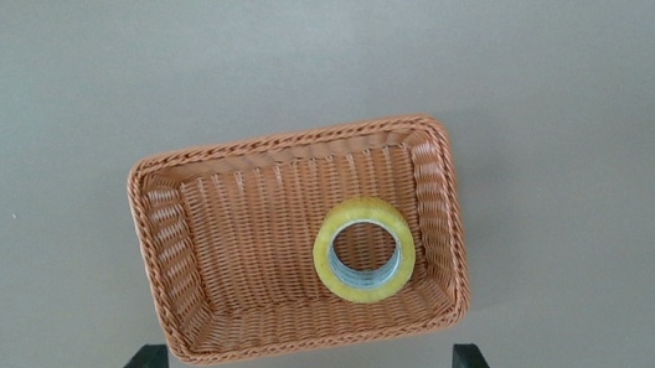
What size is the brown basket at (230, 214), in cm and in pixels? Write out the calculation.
Physical size ~ 34.2 cm
Opposite edges: (145, 264), (459, 217)
Apparent size = sqrt((459 - 145)**2 + (264 - 217)**2) = 317 px
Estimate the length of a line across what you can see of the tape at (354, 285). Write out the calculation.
Physical size ~ 11.1 cm
Opposite edges: (313, 250), (414, 250)
Apparent size = 414 - 313 = 101 px
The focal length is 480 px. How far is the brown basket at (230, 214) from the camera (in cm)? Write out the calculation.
Distance = focal length * physical size / apparent size = 480 * 34.2 / 317 = 51.8 cm
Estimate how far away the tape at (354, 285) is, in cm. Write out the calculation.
Distance = focal length * physical size / apparent size = 480 * 11.1 / 101 = 52.8 cm
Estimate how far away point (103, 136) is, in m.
0.554
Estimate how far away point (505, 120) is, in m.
0.557
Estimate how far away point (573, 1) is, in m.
0.535
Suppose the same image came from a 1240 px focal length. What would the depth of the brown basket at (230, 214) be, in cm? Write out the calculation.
Distance = focal length * physical size / apparent size = 1240 * 34.2 / 317 = 133.8 cm
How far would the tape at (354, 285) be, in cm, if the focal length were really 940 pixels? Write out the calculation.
Distance = focal length * physical size / apparent size = 940 * 11.1 / 101 = 103.3 cm
